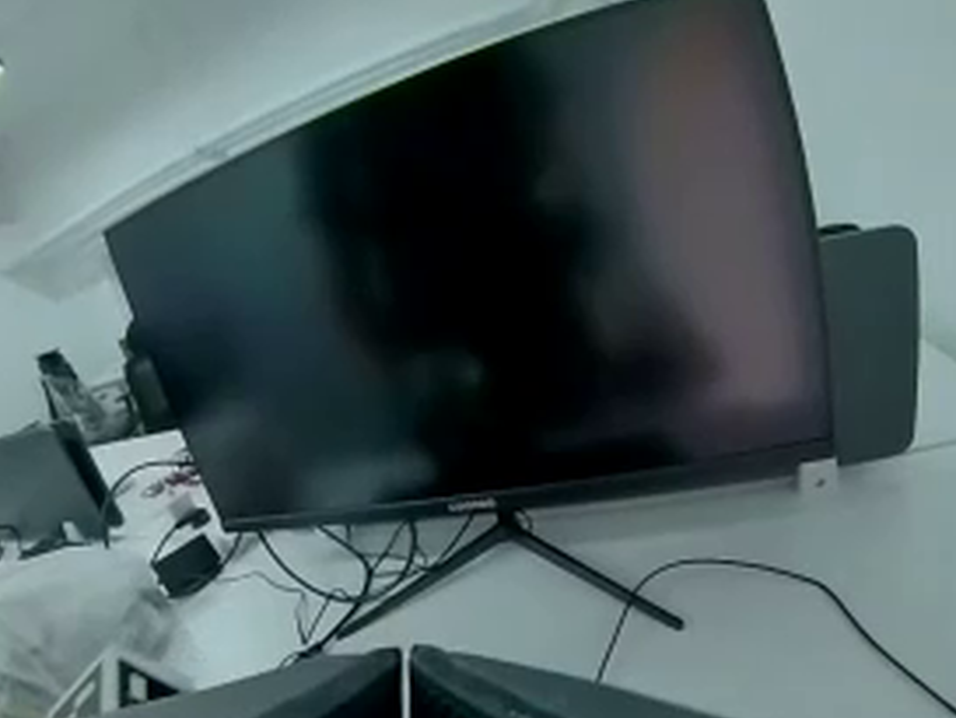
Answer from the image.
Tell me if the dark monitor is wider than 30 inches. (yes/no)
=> no
